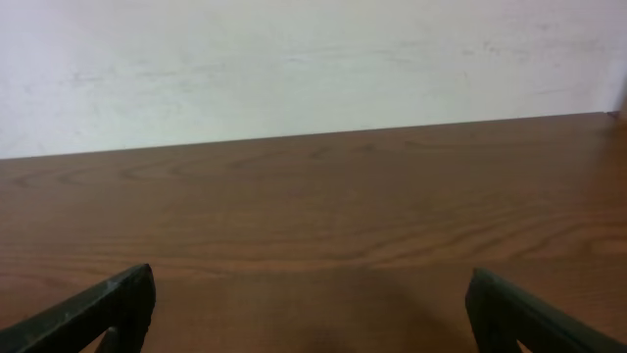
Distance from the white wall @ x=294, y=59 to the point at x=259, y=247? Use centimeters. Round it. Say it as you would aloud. thirty-four centimetres
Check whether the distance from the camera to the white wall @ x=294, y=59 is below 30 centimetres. no
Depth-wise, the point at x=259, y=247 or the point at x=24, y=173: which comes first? the point at x=259, y=247
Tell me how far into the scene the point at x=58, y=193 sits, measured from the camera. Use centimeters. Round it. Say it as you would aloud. fifty centimetres
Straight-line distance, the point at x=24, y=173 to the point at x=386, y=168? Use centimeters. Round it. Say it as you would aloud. sixty-five centimetres
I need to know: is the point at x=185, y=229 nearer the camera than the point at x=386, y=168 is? yes
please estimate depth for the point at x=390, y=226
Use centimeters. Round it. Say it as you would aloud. thirty-seven centimetres
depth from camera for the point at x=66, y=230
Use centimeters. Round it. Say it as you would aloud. forty-one centimetres
